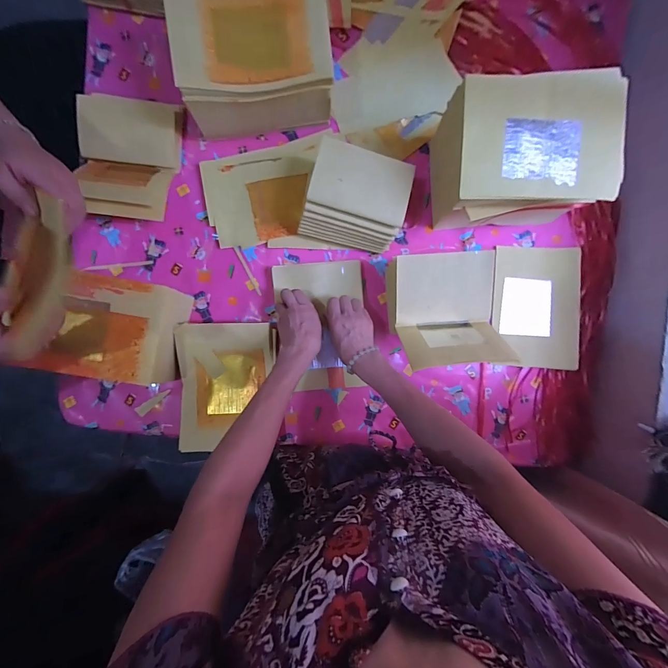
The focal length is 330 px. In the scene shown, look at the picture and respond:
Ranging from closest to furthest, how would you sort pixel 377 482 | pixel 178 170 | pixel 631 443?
pixel 377 482 < pixel 631 443 < pixel 178 170

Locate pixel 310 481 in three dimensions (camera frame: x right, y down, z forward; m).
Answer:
(-0.033, 0.211, 0.466)

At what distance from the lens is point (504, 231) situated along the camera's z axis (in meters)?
0.635

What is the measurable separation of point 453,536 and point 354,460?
0.229 meters

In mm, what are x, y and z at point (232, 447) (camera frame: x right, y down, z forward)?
(-119, 132, 381)

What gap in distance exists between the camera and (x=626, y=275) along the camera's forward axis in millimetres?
577

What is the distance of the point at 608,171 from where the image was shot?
480mm

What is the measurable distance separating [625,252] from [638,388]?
0.793 feet

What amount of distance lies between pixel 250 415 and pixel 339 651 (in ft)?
0.871

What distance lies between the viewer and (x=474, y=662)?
177mm

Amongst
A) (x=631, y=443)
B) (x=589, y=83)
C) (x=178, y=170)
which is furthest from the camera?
(x=178, y=170)

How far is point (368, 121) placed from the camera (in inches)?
24.71

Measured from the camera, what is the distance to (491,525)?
0.285 m

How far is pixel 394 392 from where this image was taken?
1.543 ft

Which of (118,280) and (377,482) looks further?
(118,280)

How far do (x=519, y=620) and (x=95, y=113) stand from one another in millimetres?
853

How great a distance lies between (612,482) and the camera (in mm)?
559

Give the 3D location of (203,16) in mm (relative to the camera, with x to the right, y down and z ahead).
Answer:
(-189, -460, 473)

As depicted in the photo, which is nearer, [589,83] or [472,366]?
[589,83]

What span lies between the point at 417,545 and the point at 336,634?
0.295 feet

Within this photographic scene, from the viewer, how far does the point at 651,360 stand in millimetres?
520

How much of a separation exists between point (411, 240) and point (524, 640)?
0.569 metres

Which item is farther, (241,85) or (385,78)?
(385,78)
